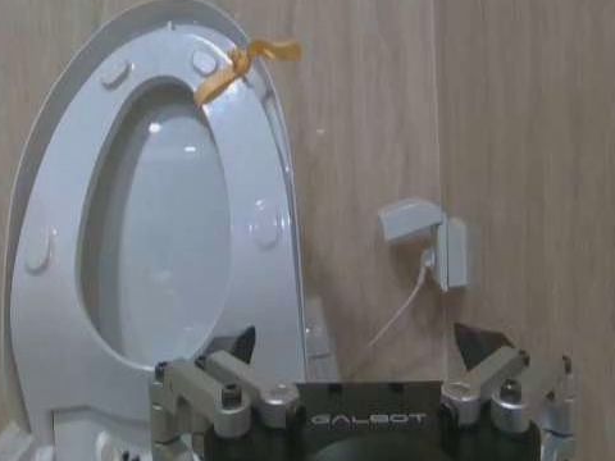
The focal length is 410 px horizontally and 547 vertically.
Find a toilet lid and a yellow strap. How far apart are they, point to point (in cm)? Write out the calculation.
Toilet lid: pixel (153, 205), depth ≈ 59.7 cm
Yellow strap: pixel (283, 50), depth ≈ 57.9 cm
Offset in the image plane ≈ 25.3 cm
Depth offset = 59.7 - 57.9 = 1.8 cm
Total distance = √(offset in the image plane² + depth offset²) = √(25.3² + 1.8²) = 25.4 cm
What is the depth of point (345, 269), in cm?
83.2
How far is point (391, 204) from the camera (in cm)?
83.5
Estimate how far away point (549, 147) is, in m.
0.484
